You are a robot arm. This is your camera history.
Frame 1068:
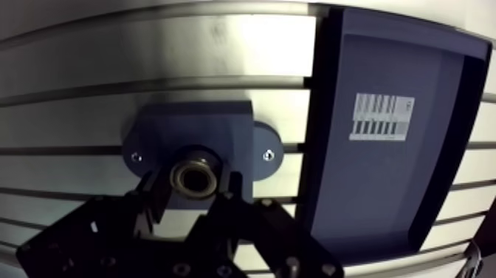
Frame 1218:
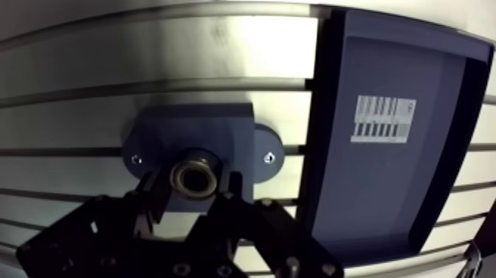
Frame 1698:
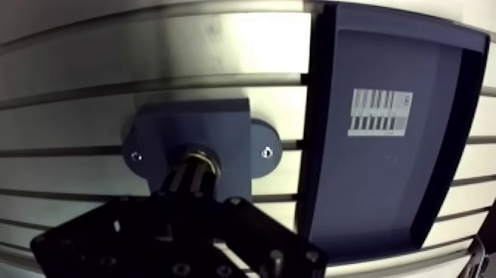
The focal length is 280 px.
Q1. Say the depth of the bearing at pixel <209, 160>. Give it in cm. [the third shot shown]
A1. 17.6 cm

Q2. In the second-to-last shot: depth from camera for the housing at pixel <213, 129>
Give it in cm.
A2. 17.1 cm

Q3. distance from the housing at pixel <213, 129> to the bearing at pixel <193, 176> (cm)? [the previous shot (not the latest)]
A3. 3.3 cm

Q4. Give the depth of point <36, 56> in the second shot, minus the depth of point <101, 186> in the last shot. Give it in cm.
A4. -6.2 cm

